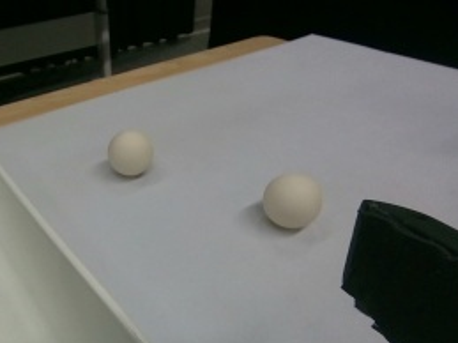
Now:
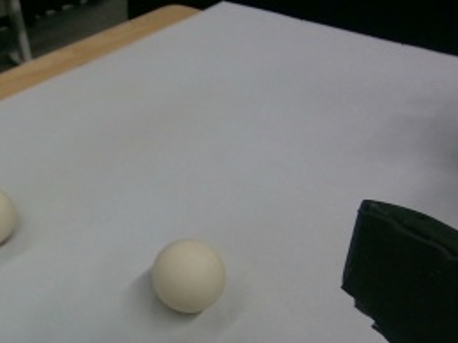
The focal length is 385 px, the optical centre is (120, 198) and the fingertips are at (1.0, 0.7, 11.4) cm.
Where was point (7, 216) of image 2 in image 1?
[149, 152]
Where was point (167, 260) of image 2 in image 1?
[276, 186]
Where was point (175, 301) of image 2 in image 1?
[281, 217]
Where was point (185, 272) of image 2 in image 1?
[292, 193]
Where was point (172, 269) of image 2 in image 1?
[281, 192]
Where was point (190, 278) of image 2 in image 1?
[297, 196]
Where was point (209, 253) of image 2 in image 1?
[311, 182]
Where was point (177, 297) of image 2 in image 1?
[283, 213]
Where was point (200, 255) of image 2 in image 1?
[304, 183]
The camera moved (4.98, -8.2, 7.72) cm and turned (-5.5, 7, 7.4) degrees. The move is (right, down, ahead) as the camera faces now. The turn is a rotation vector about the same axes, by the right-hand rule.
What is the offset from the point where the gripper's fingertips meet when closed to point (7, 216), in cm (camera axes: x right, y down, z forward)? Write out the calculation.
Same point in image 1: (149, 152)
Lens distortion: small
With the camera's turn undone = (149, 152) rotated by (5.5, -7, -7.4) degrees = (93, 114)
Parallax in y = 114 - 216 = -102 px
Pixels from centre = 114 - 198 = -84 px
Depth = (focal length * move down - pixels from centre * move ahead) / parallax = (385 * (-8.2) - (-84) * 7.72) / (-102) = (-3157 - (-648.48)) / (-102) = -2508.52 / (-102) = 24.6 cm
Right of the camera = (x - centre x) * depth / focal length = (7 - 120) * 24.6 / 385 = -7.2 cm
Down from the camera = (y - centre y) * depth / focal length = (216 - 198) * 24.6 / 385 = 1.2 cm
Offset = (right, down, depth) - fingertips = (-7.2, 1.2, 24.6) - (1.0, 0.7, 11.4) = (-8.2, 0.5, 13.2) cm
Between the fingers? no
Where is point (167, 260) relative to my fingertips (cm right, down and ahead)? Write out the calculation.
Same point in image 1: (276, 186)
Lens distortion: small
With the camera's turn undone = (276, 186) rotated by (5.5, -7, -7.4) degrees = (220, 134)
Parallax in y = 134 - 260 = -126 px
Pixels from centre = 134 - 198 = -64 px
Depth = (focal length * move down - pixels from centre * move ahead) / parallax = (385 * (-8.2) - (-64) * 7.72) / (-126) = (-3157 - (-494.08)) / (-126) = -2662.92 / (-126) = 21.1 cm
Right of the camera = (x - centre x) * depth / focal length = (167 - 120) * 21.1 / 385 = 2.6 cm
Down from the camera = (y - centre y) * depth / focal length = (260 - 198) * 21.1 / 385 = 3.4 cm
Offset = (right, down, depth) - fingertips = (2.6, 3.4, 21.1) - (1.0, 0.7, 11.4) = (1.6, 2.7, 9.7) cm
Between the fingers? no
